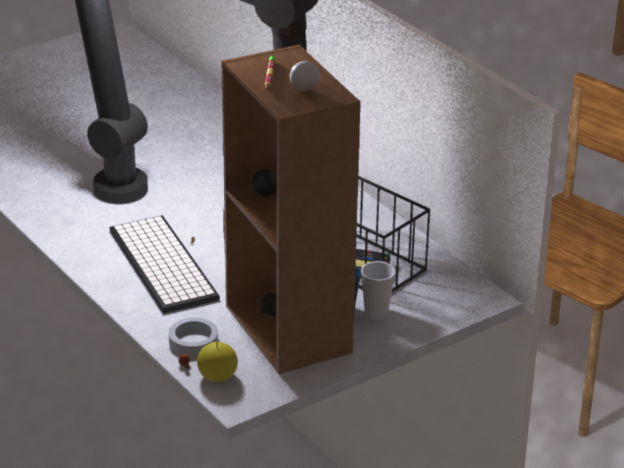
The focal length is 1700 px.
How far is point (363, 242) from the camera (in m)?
3.855
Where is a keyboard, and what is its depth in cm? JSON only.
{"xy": [164, 264], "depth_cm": 373.8}
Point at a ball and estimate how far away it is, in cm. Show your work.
Pixel: (304, 76)
Edge pixels: (290, 76), (319, 76)
Apparent size = 319 - 290 = 29 px
Real size ≈ 5.4 cm
Depth = focal length · real size / apparent size = 1700 · 5.4 / 29 = 316.6 cm
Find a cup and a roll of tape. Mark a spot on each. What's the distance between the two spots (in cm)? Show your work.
Cup: at (377, 288), depth ≈ 354.8 cm
Roll of tape: at (188, 327), depth ≈ 355.2 cm
Gap in the image plane ≈ 40.3 cm
Depth gap = 355.2 - 354.8 = 0.4 cm
Total distance = √(gap in the image plane² + depth gap²) = √(40.3² + 0.4²) = 40.3 cm
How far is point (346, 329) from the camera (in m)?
3.458
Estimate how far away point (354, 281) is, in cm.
340.2
